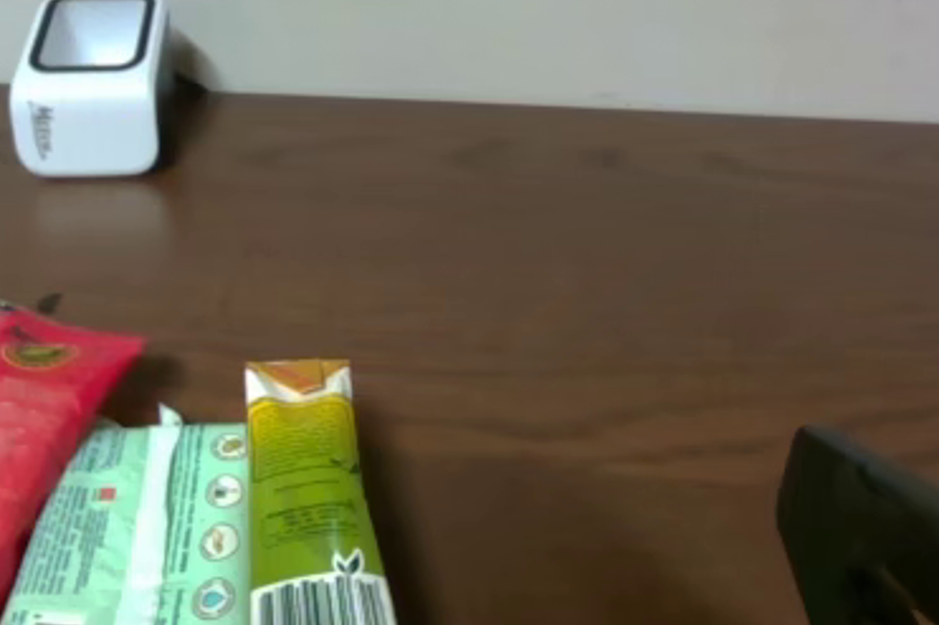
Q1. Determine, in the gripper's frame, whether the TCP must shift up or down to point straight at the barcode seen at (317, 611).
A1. Down.

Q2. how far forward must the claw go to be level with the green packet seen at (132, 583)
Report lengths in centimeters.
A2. 10.6 centimeters.

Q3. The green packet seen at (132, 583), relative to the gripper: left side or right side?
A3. Left.

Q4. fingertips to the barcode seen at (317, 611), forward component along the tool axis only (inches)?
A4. 2.7 inches.

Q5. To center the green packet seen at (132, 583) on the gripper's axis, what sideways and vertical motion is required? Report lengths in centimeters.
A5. Left: 6.7 centimeters and down: 13.4 centimeters.

